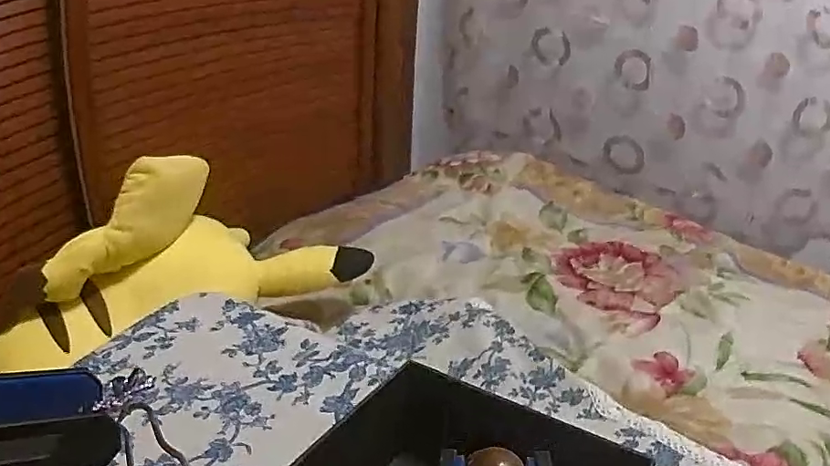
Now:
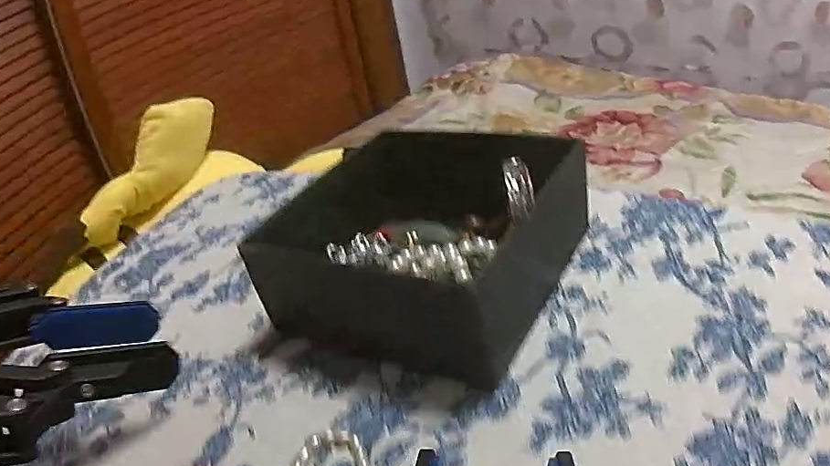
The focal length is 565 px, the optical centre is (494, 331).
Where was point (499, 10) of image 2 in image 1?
[519, 94]
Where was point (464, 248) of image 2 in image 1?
out of view
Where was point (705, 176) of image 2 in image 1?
[701, 341]
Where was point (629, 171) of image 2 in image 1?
[627, 322]
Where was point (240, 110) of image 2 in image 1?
[237, 158]
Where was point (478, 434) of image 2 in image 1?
out of view
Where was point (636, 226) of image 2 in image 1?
out of view
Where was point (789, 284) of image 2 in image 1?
out of view
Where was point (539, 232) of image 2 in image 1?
out of view
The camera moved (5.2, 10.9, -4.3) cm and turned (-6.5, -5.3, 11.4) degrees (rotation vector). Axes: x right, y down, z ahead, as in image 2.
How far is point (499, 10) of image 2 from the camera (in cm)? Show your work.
In image 1: (519, 94)
Lens distortion: too large to triangulate
Depth by eye ~ 195.8 cm
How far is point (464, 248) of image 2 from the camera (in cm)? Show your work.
In image 1: out of view, so can't triangulate
Depth by eye ~ 26.5 cm
